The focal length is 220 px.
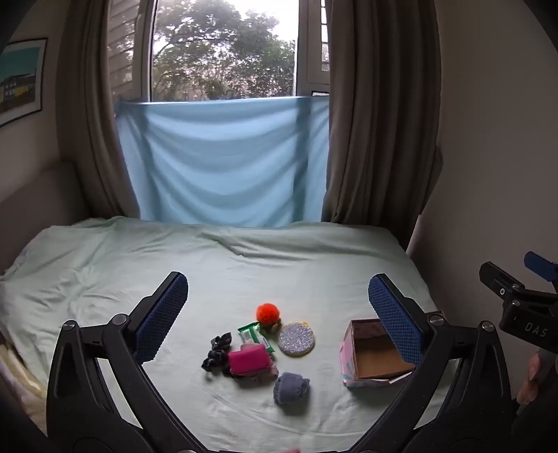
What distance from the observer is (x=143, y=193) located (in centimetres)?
111.4

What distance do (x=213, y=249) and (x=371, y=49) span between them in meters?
1.07

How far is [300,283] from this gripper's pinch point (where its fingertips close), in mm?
622

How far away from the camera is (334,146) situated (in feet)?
2.74

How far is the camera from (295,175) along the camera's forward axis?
111.1 centimetres

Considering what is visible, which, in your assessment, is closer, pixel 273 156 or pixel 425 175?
pixel 425 175

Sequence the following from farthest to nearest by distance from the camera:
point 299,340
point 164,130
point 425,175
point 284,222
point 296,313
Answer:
1. point 284,222
2. point 164,130
3. point 425,175
4. point 296,313
5. point 299,340

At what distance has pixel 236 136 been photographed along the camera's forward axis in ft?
3.25

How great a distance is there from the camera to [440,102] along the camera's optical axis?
636 mm

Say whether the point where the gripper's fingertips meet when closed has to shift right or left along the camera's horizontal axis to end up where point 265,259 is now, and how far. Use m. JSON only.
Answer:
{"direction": "left", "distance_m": 0.043}

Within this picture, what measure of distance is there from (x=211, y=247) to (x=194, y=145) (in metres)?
0.54

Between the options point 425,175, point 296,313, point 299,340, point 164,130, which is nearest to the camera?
point 299,340

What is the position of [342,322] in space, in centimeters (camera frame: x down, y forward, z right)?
(31.1, 57.7, 20.1)

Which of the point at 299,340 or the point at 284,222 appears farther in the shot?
the point at 284,222

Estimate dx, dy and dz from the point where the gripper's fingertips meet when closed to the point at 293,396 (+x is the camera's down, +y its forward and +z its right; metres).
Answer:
(0.372, 0.238, 0.039)

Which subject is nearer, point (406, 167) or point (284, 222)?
point (406, 167)

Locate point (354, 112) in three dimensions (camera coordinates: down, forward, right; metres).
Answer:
(-0.428, 0.733, 0.308)

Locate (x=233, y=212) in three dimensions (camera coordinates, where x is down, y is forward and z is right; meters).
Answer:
(-0.048, 1.206, -0.249)

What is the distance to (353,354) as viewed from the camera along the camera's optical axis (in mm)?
410

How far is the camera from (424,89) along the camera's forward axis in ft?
2.10

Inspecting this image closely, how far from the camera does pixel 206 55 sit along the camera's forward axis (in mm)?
792

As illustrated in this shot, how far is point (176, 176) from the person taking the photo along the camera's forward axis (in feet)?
3.53

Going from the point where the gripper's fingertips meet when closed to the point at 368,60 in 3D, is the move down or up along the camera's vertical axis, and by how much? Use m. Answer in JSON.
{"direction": "up", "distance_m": 0.657}

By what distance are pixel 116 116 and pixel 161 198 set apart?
59.2 cm

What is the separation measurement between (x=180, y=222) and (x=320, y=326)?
3.346ft

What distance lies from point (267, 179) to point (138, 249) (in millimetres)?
749

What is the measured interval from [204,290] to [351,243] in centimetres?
60.8
